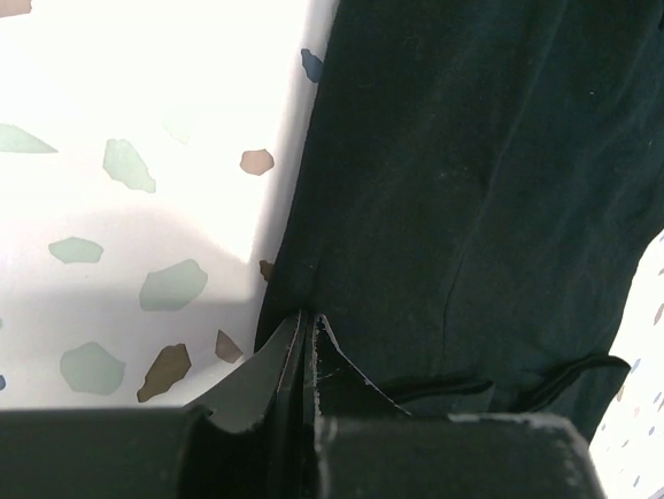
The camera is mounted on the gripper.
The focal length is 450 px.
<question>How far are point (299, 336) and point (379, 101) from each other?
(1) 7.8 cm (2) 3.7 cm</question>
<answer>1</answer>
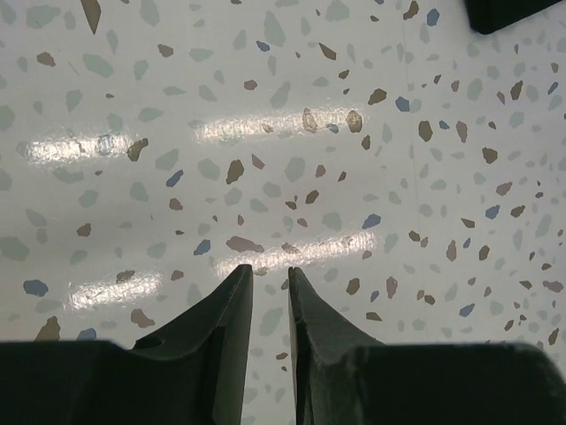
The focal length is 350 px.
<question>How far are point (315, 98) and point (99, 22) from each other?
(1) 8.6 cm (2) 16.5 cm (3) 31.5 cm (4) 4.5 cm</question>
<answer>2</answer>
